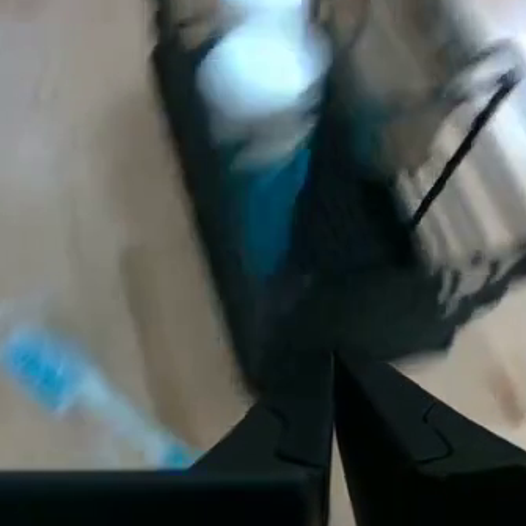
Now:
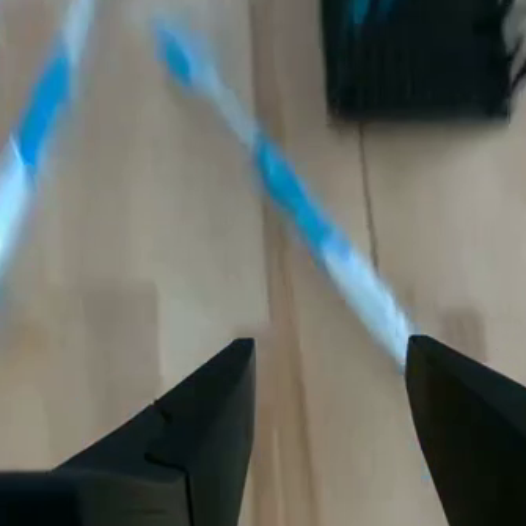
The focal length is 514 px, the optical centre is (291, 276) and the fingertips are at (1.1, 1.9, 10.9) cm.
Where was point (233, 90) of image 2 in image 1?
[122, 394]
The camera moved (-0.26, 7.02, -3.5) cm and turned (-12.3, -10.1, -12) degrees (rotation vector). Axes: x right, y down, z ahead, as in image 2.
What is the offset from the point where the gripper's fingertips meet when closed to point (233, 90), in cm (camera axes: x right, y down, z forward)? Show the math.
Same point in image 1: (122, 394)
Lens distortion: small
Without the rotation = (122, 394) rotated by (12.3, 10.1, 12) degrees = (212, 254)
Parallax in y = 254 - 90 = 164 px
Pixels from centre = 254 - 276 = -22 px
Depth = (focal length * move down - pixels from centre * move ahead) / parallax = (514 * 7.02 - (-22) * (-3.5)) / 164 = (3608.28 - 77) / 164 = 3531.28 / 164 = 21.5 cm
Right of the camera = (x - centre x) * depth / focal length = (233 - 291) * 21.5 / 514 = -2.4 cm
Down from the camera = (y - centre y) * depth / focal length = (90 - 276) * 21.5 / 514 = -7.8 cm
Offset = (right, down, depth) - fingertips = (-2.4, -7.8, 21.5) - (1.1, 1.9, 10.9) = (-3.5, -9.7, 10.6) cm
Would closing now pinch that exact spot? no
